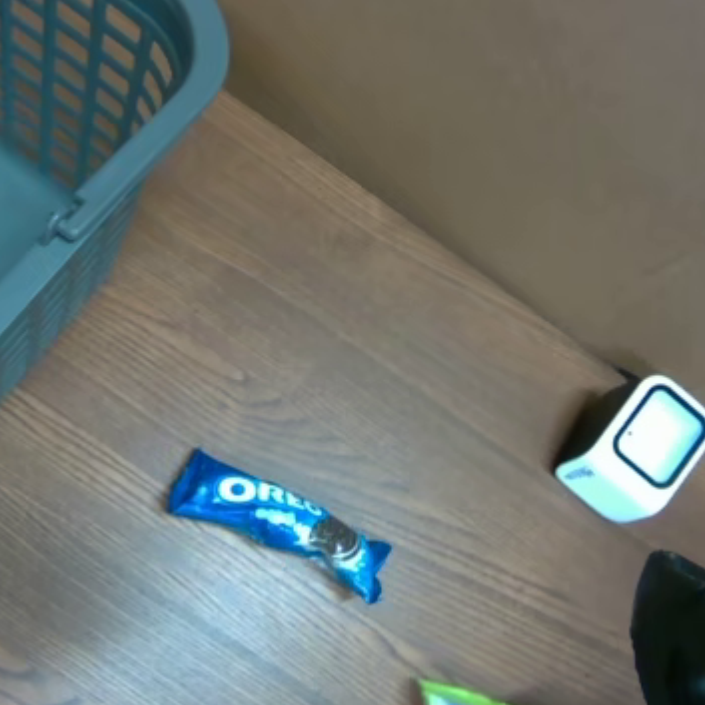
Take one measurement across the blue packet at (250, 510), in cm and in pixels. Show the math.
Physical size ≈ 17.9 cm
Opposite edges: (179, 478), (379, 569)
Size in pixels = √((379 − 179)² + (569 − 478)²) = 220 px
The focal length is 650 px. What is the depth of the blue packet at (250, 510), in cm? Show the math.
Distance = focal length × physical size / size in pixels = 650 × 17.9 / 220 = 52.9 cm
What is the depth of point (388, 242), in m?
0.68
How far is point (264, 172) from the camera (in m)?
0.66
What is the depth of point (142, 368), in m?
0.56
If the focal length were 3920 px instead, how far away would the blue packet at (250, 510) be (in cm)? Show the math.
Distance = focal length × physical size / size in pixels = 3920 × 17.9 / 220 = 318.9 cm
